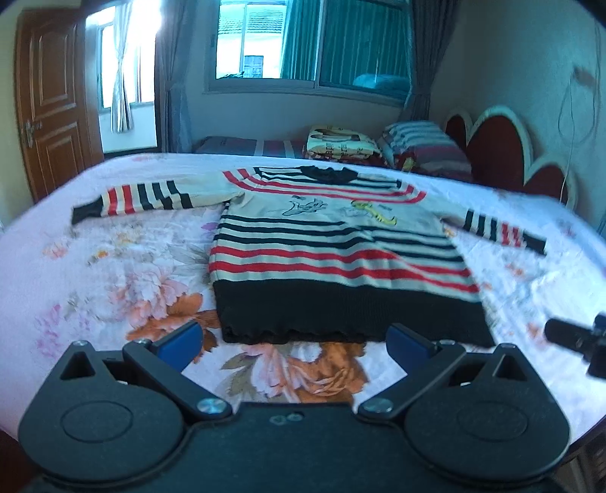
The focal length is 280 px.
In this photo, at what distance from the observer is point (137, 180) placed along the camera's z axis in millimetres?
615

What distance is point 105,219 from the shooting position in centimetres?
46.4

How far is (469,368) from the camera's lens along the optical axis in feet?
0.267

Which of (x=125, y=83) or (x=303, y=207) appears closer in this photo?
(x=303, y=207)

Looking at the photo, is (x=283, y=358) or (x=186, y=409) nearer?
(x=186, y=409)

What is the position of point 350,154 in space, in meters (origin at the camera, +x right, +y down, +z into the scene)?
(0.318, -0.590, 1.523)

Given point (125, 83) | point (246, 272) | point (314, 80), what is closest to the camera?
point (246, 272)

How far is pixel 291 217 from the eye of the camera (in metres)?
0.522

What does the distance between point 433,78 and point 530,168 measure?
3.719ft

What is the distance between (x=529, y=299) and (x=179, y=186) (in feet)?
2.553

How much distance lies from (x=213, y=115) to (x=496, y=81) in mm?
2183

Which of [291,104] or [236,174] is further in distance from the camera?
[291,104]

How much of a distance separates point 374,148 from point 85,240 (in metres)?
1.579

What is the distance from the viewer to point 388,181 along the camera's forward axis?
72.6cm

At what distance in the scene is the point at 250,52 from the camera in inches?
74.41

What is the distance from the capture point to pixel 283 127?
79.70 inches

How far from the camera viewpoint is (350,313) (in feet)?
1.137

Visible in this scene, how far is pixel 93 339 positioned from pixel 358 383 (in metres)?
0.310

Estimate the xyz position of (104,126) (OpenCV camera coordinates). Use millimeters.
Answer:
(-2651, -1811, 2930)

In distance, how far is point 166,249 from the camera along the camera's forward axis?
0.415 m

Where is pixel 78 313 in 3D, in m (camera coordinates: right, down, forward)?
(-0.286, 0.074, 0.284)

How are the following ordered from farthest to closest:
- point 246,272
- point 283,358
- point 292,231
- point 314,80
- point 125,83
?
point 125,83 → point 314,80 → point 292,231 → point 246,272 → point 283,358

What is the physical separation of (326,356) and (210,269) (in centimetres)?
19.6
